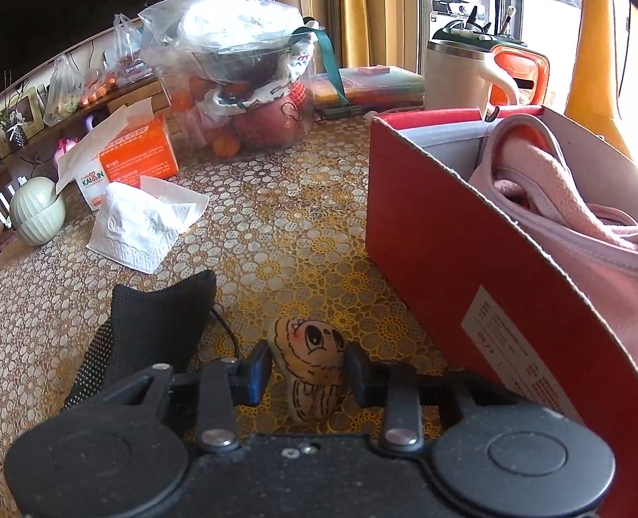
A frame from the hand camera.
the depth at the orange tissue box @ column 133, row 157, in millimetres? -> ~296 mm
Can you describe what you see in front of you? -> I see a table with a patterned gold-and-white covering, with my dark gripper jaws on either side of a small item with a cartoon face. To the right is an open red box with something pink inside, and to the left are a black fabric item, crumpled white paper and an orange-and-white box. Farther back are a clear plastic bag of reddish items and a light-coloured mug.
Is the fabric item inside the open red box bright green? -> No, it's pink.
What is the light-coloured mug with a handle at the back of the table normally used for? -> It is normally used for holding drinks.
